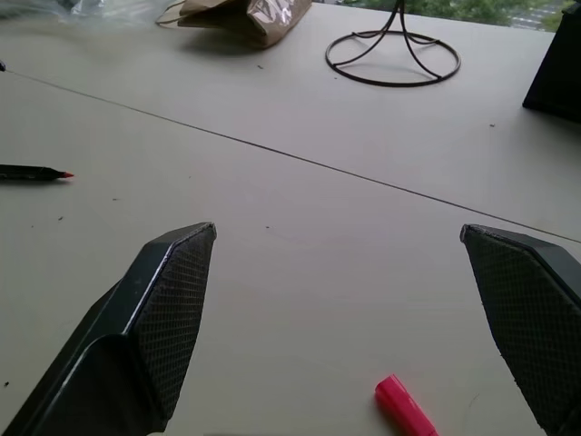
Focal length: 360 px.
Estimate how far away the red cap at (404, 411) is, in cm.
15.2
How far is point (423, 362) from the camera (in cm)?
17.2
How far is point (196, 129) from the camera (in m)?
0.33
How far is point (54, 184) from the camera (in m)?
0.28
